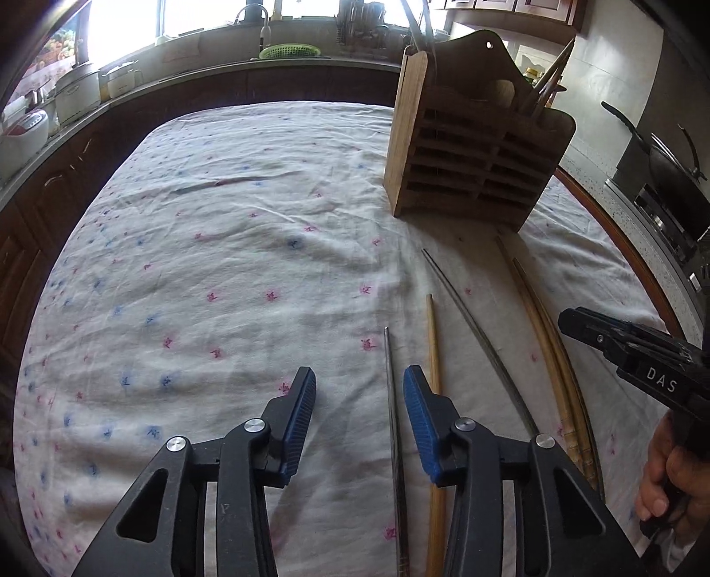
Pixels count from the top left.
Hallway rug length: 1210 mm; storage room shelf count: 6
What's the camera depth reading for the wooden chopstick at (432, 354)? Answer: Approx. 0.146 m.
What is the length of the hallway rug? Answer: 1210 mm
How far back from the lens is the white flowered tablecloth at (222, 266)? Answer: Approx. 0.164 m.
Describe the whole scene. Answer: A black gripper with blue pads reaches over a table covered by a white patterned cloth in a kitchen. Several thin sticks lie on the cloth, with a wooden holder full of utensils behind them. Counters run around the back and sides, and a hand holding another black device shows at the right.
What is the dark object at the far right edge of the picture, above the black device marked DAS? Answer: It is a dark pan on a stove.
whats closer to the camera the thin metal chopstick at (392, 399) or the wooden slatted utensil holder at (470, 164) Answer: The thin metal chopstick.
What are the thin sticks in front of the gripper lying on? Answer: They are lying on a white cloth with small red and blue marks.
